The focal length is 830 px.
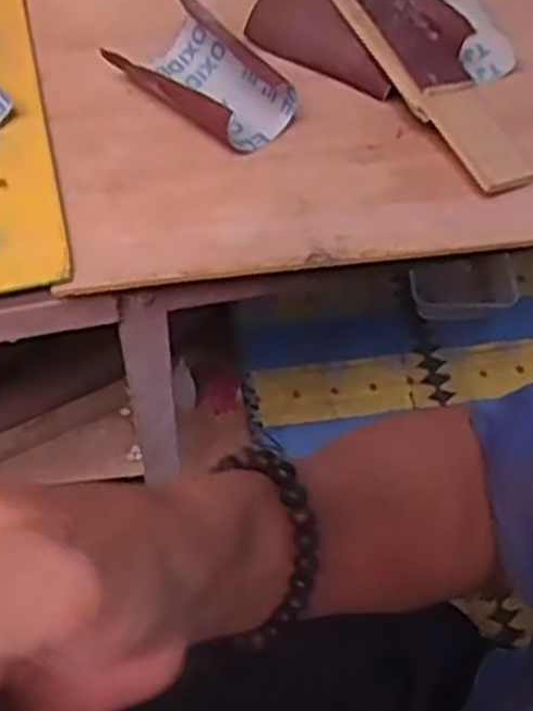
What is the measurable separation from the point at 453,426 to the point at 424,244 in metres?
0.17

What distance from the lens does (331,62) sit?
0.59 metres

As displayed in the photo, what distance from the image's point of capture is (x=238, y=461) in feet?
0.93

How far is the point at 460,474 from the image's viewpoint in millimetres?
358

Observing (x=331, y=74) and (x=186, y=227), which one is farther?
(x=331, y=74)

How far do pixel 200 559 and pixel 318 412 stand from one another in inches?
25.86

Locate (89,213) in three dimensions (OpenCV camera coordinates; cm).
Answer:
(-10.2, -7.7, 51.9)

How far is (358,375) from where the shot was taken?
899mm

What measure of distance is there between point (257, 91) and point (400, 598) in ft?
1.10

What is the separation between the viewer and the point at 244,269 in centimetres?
49.8

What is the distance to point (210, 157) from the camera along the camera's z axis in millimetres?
547

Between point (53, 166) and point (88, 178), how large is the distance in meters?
0.02

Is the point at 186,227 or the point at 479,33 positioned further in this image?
the point at 479,33

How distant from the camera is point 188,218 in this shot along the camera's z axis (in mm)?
520

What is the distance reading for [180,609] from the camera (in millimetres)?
213

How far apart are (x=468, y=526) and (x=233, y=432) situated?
58.5cm

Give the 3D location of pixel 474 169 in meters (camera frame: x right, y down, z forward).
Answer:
(0.125, -0.106, 0.534)

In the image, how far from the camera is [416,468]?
0.35 meters

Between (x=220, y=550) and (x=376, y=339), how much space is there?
71.0 cm

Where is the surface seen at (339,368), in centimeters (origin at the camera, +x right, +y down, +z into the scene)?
(7.8, 1.9, 90.5)
